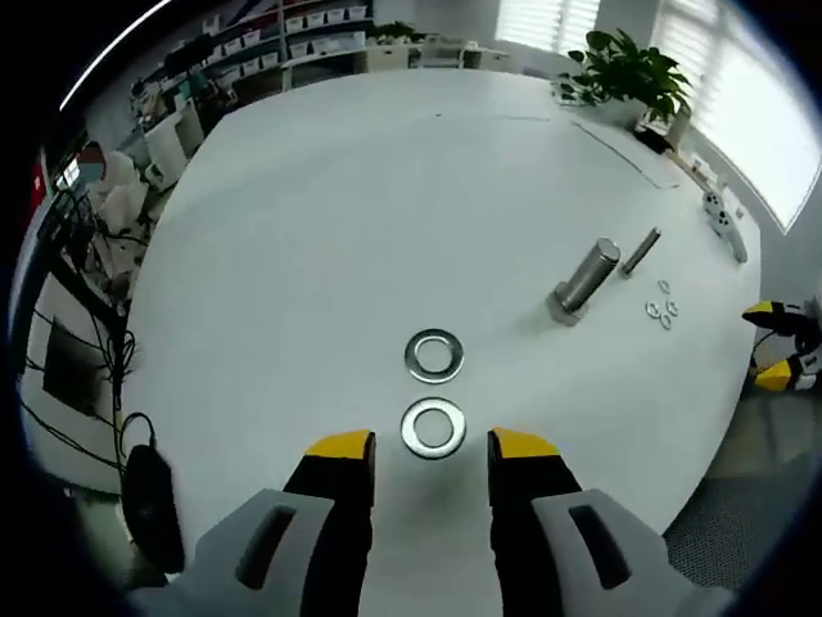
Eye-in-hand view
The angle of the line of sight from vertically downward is 30 degrees.
